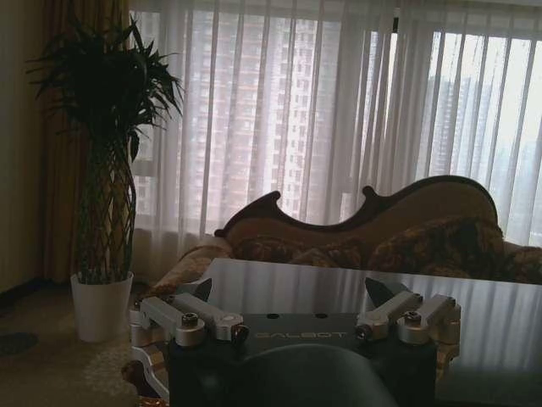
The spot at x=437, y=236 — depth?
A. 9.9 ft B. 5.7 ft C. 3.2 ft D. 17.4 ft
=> B
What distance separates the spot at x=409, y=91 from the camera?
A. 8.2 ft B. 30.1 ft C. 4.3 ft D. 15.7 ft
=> A
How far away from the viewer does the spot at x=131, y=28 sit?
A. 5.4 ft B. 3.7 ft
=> A
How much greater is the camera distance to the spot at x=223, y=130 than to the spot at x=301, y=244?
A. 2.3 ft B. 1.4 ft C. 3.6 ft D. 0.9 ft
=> A
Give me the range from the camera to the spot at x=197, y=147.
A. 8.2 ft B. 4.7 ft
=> A
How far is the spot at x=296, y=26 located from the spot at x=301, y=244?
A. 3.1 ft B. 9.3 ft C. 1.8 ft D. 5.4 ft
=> D
